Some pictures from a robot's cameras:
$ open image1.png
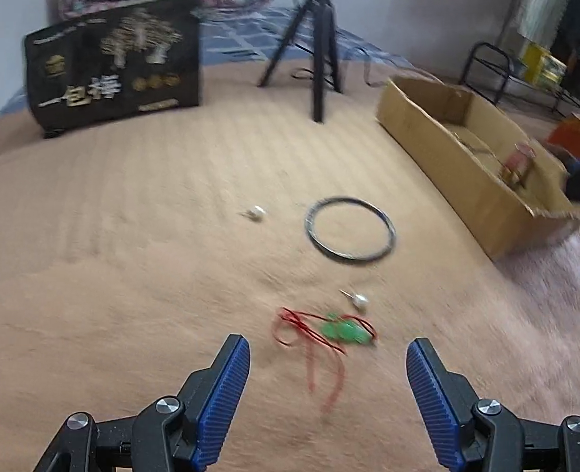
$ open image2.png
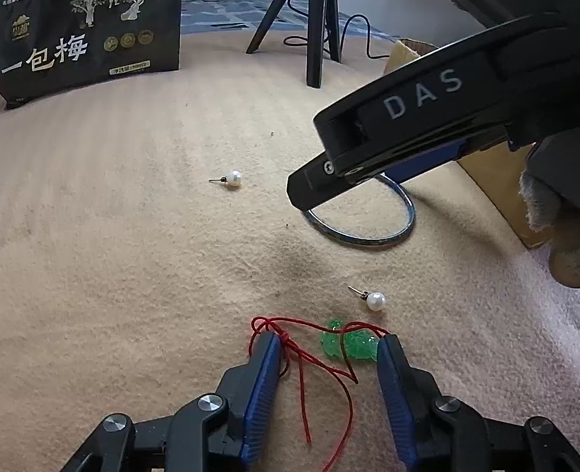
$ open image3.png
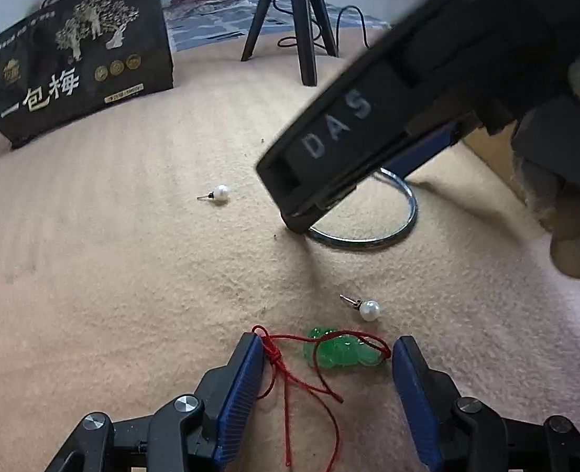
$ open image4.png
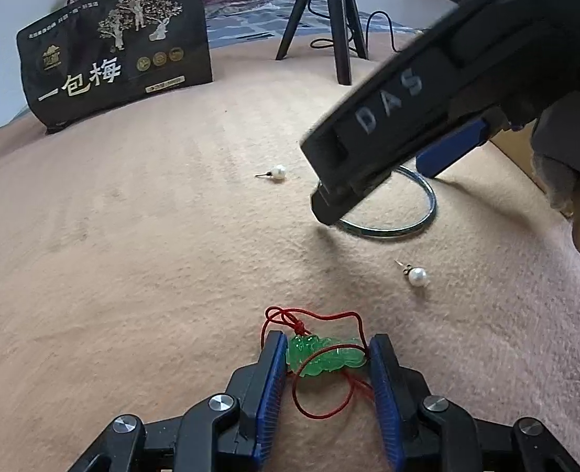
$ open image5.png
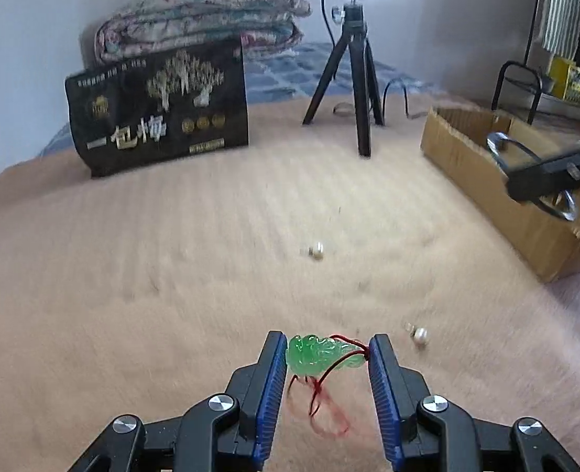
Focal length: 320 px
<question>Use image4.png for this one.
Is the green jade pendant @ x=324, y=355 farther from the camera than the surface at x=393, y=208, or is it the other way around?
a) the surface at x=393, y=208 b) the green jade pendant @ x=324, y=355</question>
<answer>a)</answer>
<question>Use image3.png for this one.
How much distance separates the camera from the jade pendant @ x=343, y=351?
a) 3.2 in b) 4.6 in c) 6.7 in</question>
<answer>b)</answer>
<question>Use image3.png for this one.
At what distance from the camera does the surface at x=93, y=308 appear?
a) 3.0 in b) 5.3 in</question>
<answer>b)</answer>
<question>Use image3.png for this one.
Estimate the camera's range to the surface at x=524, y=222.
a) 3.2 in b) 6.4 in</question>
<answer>b)</answer>
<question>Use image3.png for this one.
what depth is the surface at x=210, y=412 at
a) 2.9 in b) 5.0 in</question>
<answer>a)</answer>
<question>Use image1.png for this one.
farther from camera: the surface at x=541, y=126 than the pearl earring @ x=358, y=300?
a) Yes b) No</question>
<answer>a)</answer>
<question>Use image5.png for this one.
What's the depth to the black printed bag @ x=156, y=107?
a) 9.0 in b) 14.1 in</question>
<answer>b)</answer>
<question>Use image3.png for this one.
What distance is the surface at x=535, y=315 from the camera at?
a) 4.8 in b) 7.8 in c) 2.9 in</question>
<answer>a)</answer>
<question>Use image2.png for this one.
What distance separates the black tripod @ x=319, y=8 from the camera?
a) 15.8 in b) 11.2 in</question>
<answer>b)</answer>
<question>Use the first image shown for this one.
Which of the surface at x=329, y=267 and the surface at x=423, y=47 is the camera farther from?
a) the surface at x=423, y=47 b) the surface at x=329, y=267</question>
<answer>a)</answer>
